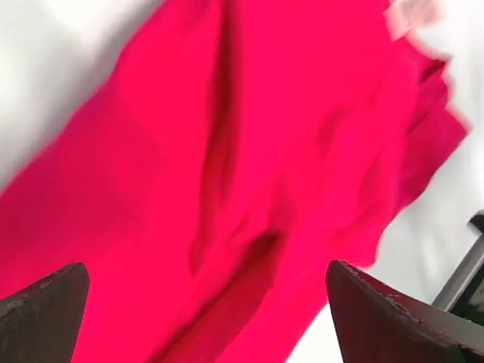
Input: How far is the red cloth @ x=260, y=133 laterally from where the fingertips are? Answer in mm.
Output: right by 30
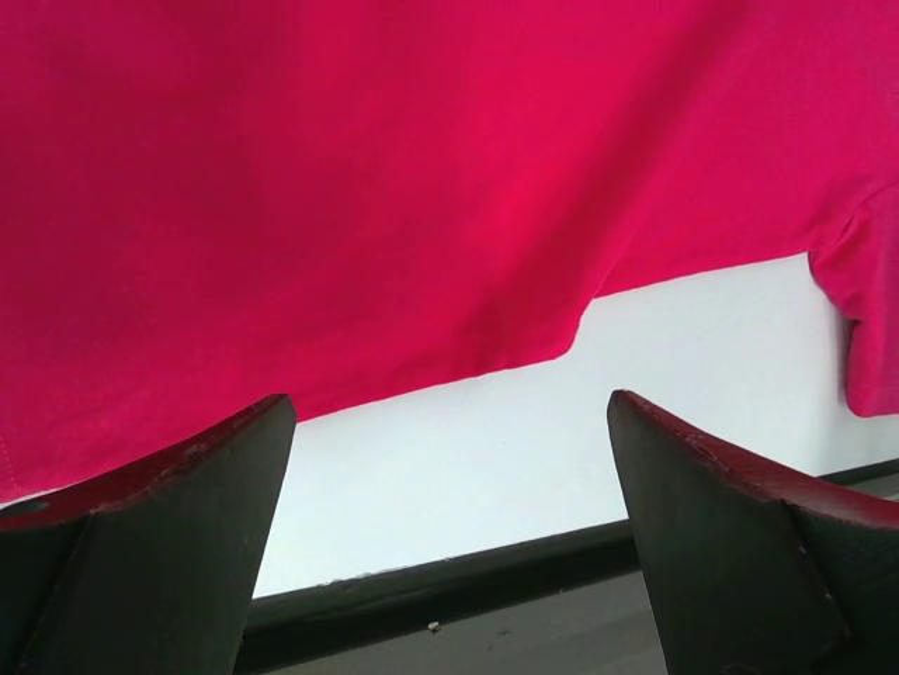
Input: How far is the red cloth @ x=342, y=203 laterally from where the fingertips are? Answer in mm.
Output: left by 36
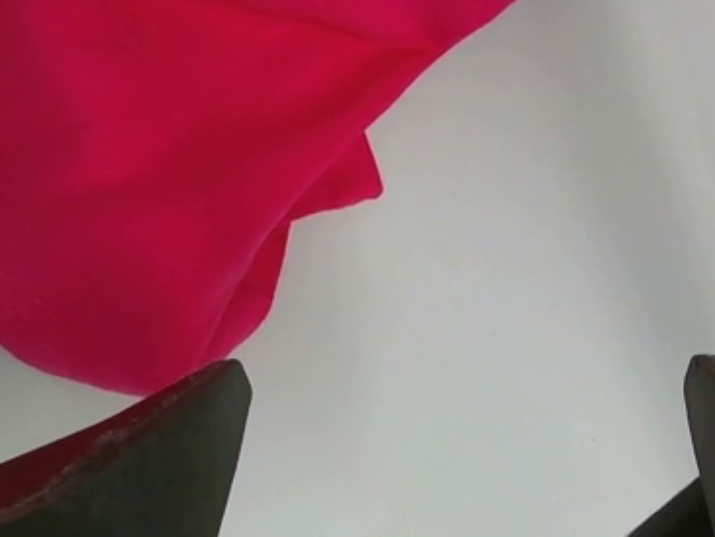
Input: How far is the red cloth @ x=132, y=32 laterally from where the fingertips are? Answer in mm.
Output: left by 96
